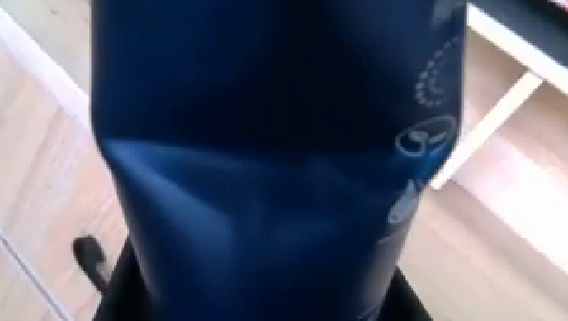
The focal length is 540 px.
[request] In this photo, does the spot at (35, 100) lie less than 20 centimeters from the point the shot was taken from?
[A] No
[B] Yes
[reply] A
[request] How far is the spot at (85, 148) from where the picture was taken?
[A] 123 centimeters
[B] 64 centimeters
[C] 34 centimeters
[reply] C
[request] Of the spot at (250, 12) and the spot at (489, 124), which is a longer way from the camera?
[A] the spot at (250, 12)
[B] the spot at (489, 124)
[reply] B
